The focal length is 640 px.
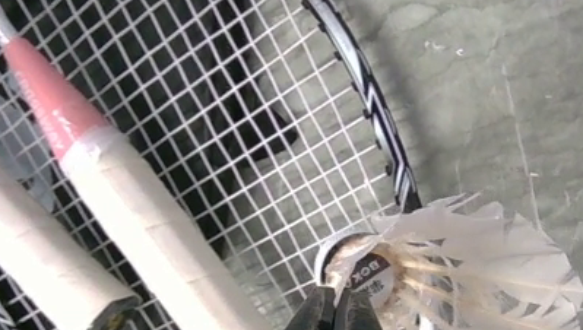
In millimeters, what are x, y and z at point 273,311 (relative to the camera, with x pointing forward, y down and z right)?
(249, 58, -7)

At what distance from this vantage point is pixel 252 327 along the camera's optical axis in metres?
0.220

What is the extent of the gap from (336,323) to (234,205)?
136mm

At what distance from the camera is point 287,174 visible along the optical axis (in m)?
0.236

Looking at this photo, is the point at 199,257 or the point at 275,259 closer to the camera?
the point at 199,257

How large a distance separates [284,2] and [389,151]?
61 millimetres

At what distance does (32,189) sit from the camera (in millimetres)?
288

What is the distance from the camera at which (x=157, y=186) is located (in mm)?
226

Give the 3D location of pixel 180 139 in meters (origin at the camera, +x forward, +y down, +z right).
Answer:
(0.245, -0.009, -0.041)

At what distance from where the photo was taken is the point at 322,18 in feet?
0.674

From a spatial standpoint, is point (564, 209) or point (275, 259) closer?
point (564, 209)

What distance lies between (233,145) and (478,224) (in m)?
0.107

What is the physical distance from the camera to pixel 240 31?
23.1 centimetres

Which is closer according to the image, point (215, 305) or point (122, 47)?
point (215, 305)

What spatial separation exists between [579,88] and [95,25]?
172mm

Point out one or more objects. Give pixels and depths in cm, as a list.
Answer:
- white-framed racket (173, 66): 23.7 cm
- white feather shuttlecock (474, 292): 16.1 cm

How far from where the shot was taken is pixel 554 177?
0.199 meters

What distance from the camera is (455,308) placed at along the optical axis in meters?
0.162
